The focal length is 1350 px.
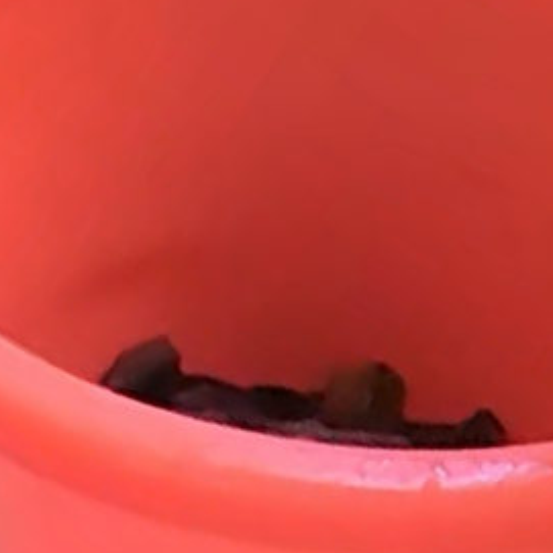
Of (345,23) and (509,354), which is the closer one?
(345,23)

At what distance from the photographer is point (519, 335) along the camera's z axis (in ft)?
2.090

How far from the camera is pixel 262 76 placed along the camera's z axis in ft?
1.967

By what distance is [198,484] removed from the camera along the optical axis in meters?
0.283

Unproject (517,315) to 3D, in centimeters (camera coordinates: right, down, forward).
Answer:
(11.0, 1.8, 63.1)

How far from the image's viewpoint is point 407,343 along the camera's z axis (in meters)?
0.658

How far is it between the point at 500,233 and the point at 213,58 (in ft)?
0.499

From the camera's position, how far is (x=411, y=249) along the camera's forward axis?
64.3cm

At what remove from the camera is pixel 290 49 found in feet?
1.922

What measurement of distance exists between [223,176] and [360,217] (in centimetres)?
6.7

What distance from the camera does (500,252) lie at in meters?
0.622

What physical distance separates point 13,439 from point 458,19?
1.045 ft

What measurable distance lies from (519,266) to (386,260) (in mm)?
63

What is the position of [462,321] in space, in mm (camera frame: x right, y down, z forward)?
(87, 21, 647)

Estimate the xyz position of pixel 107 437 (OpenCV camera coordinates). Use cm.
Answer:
(-3.6, 3.5, 28.9)

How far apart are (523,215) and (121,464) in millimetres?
358

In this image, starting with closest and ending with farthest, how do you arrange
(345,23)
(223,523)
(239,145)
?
(223,523)
(345,23)
(239,145)

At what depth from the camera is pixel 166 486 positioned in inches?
11.18

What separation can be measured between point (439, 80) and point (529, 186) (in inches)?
2.50

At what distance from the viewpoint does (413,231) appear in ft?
2.093

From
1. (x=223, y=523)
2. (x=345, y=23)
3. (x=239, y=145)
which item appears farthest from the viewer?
(x=239, y=145)

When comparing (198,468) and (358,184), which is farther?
(358,184)

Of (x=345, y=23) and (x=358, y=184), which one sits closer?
(x=345, y=23)
